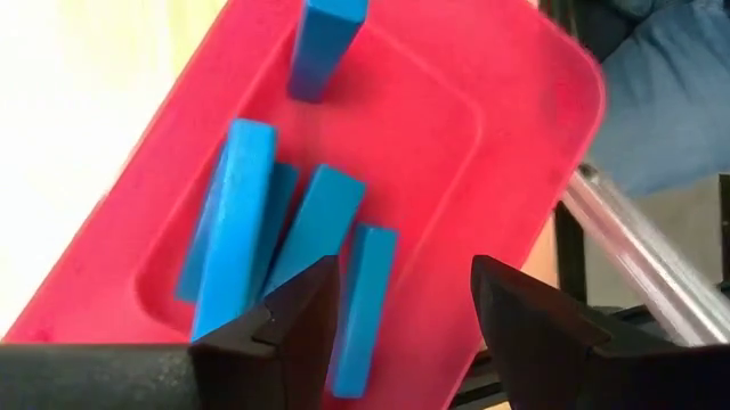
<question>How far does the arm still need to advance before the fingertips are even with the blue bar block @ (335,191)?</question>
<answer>Approximately 40 millimetres</answer>
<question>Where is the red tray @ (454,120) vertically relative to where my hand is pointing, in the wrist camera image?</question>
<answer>Up 33 millimetres</answer>
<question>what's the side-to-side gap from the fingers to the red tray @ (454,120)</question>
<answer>Right 35 millimetres</answer>
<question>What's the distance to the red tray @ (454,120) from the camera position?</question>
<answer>Approximately 194 millimetres</answer>
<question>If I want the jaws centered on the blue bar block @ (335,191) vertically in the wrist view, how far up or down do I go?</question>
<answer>Up 13 millimetres</answer>
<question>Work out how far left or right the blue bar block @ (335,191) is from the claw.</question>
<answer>Left 23 millimetres</answer>
